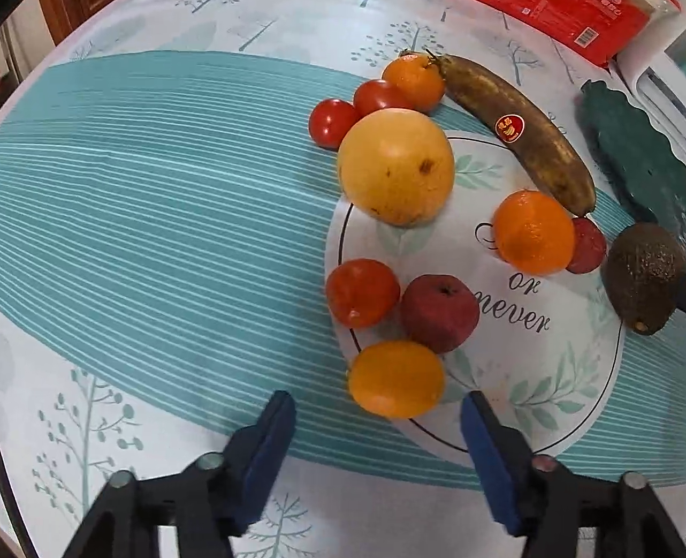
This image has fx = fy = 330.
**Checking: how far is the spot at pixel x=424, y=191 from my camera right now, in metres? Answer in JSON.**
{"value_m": 0.128}

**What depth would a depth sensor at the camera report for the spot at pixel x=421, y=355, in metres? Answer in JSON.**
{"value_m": 0.115}

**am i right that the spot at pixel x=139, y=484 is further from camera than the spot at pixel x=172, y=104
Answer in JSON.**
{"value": false}

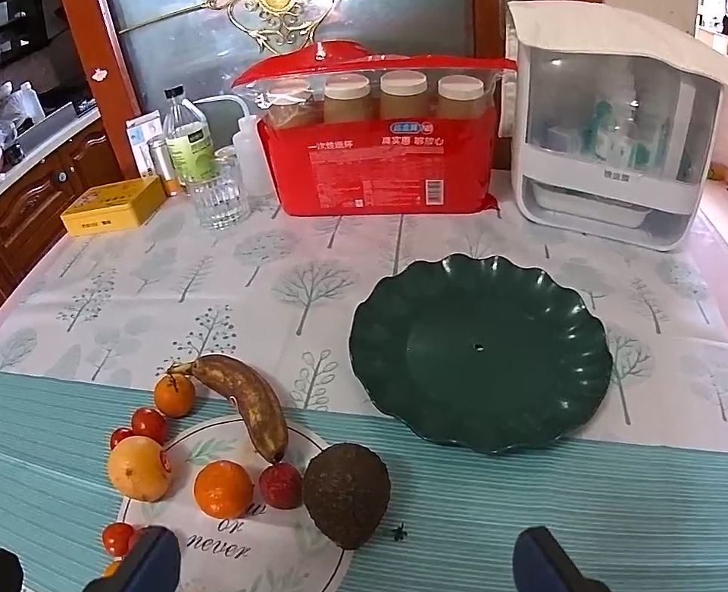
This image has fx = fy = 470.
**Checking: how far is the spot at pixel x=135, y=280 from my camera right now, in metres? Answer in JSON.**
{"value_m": 0.585}

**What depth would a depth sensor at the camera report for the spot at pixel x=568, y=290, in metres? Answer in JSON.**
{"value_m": 0.448}

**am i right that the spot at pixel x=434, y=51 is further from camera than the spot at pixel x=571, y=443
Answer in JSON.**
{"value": true}

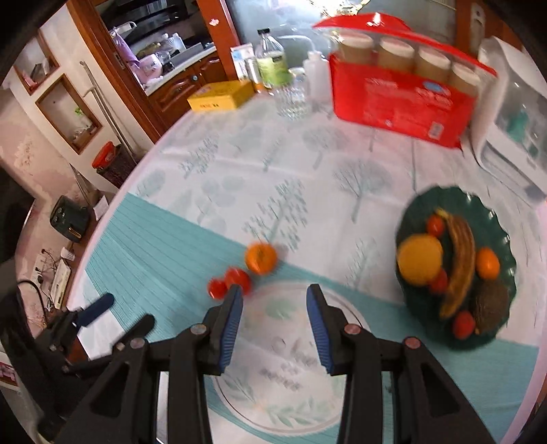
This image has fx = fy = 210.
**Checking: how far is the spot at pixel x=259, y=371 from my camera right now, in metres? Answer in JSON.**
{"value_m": 0.213}

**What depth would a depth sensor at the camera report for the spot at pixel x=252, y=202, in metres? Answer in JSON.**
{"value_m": 0.323}

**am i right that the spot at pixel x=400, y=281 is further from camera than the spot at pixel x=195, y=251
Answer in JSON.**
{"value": false}

